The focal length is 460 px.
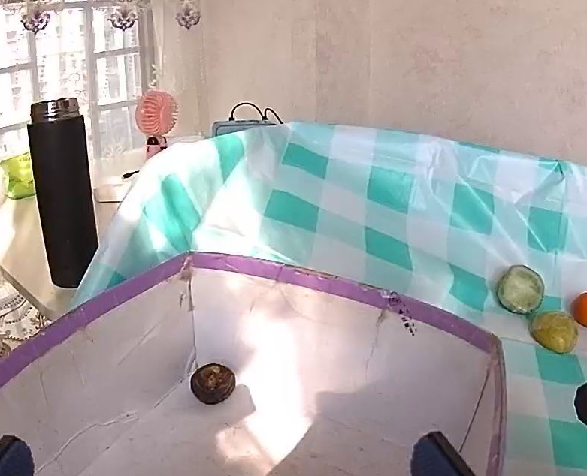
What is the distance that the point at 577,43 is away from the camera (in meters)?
0.802

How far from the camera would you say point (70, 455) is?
0.908ft

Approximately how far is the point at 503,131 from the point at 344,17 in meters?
0.445

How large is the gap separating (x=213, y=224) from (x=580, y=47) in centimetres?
89.5

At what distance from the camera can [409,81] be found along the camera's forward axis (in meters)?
1.095

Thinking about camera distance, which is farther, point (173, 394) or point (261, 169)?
point (261, 169)

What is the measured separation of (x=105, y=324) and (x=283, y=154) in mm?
356

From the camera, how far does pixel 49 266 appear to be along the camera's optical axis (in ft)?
1.639

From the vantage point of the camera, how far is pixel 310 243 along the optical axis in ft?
1.542

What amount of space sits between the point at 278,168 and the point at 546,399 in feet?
1.290

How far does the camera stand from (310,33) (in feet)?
3.134

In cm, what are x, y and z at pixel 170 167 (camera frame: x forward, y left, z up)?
(38.9, 10.4, 6.3)

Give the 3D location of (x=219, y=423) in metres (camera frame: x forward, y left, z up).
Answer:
(0.342, 0.056, -0.146)

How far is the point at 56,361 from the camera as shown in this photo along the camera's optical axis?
264 mm

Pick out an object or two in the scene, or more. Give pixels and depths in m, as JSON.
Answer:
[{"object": "purple box", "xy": [15, 357], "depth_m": 0.234}]

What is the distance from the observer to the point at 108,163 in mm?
1154

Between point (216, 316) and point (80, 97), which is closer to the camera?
point (216, 316)
